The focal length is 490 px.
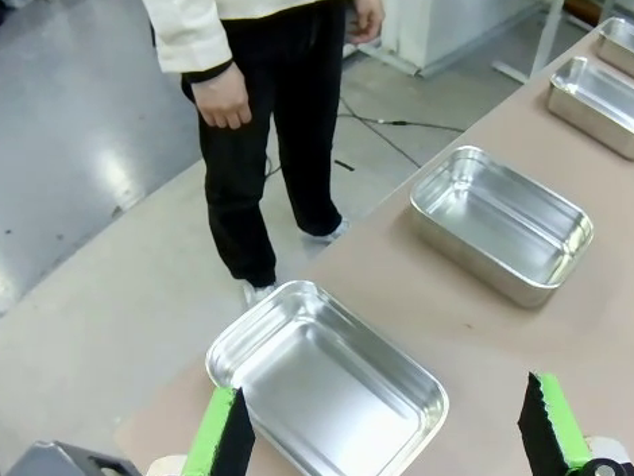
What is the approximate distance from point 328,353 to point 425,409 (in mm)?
108

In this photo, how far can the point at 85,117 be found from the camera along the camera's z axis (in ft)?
7.20

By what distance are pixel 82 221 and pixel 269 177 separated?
2.500 ft

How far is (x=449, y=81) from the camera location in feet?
7.17

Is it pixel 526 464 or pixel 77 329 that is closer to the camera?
pixel 526 464

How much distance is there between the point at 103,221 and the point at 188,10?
1.32 m

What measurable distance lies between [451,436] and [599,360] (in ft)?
0.59

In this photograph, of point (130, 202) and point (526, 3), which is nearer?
point (130, 202)

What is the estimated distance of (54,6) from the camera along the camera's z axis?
10.467ft

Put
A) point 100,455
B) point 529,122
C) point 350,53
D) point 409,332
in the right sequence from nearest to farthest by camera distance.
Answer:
point 409,332 < point 529,122 < point 100,455 < point 350,53

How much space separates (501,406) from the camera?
1.357ft

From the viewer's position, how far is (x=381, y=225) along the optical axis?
54.6cm

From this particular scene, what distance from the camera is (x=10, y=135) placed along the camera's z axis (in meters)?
2.18

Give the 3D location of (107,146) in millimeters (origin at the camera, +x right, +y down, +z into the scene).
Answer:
(-945, -418, 2045)

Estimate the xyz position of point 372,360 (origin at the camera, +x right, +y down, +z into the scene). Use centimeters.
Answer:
(5.0, 11.2, 43.3)

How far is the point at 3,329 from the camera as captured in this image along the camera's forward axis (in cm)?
150.8

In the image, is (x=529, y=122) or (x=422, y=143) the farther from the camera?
(x=422, y=143)

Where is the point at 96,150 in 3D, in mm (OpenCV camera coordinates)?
(-994, -401, 2033)

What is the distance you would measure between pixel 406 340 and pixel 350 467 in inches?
5.36

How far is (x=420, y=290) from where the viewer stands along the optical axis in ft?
1.62

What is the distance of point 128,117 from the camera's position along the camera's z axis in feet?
7.08

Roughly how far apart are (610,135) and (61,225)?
1864mm

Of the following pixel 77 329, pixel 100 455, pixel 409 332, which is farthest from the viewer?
pixel 77 329
